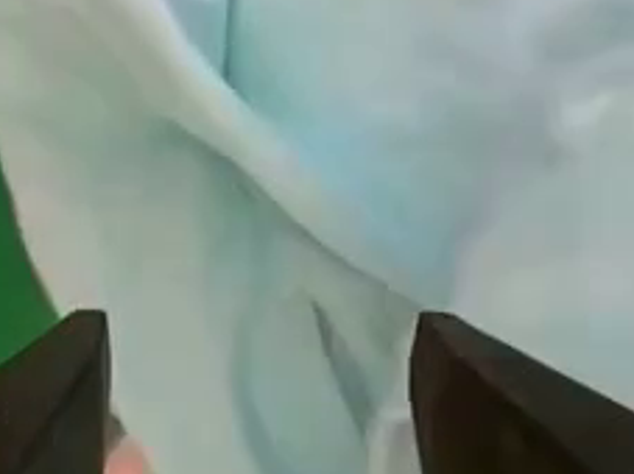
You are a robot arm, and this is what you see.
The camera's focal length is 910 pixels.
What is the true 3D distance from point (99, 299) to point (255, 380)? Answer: around 2.5 in
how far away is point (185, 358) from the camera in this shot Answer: around 12.0 in
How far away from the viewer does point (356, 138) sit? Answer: around 11.8 in
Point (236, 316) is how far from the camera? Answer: around 12.1 in
